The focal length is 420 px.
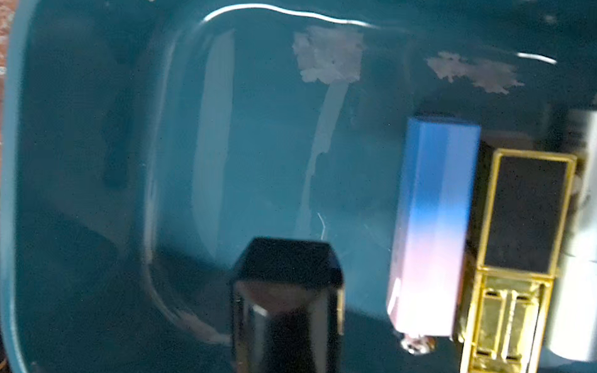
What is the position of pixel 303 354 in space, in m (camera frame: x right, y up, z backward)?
(0.001, -0.026, -0.072)

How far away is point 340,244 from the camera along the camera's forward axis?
171mm

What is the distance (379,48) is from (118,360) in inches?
5.56

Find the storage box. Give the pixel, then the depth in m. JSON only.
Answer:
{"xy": [58, 61], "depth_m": 0.118}

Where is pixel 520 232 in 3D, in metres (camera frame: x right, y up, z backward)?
(0.069, -0.013, -0.137)

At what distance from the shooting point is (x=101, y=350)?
0.15 meters

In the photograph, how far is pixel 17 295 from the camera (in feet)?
0.42

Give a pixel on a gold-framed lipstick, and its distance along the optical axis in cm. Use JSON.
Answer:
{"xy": [514, 257], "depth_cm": 13.9}

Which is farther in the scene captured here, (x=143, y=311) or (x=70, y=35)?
(x=143, y=311)

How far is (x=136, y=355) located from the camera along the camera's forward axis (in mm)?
162

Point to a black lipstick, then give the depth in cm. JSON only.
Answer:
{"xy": [282, 329], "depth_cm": 7.0}

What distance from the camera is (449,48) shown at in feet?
0.48

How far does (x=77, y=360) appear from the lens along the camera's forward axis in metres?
0.14

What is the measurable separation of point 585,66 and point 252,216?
0.13 meters

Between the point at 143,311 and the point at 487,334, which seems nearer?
the point at 487,334

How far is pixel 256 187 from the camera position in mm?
170

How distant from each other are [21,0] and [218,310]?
130 mm

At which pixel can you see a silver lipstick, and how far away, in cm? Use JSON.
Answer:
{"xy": [596, 231], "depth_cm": 13.4}

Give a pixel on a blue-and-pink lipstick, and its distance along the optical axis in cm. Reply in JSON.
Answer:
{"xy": [429, 231], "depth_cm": 14.6}

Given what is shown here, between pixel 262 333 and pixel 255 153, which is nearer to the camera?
pixel 262 333

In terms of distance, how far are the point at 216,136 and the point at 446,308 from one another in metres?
0.10

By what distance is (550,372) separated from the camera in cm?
16.8
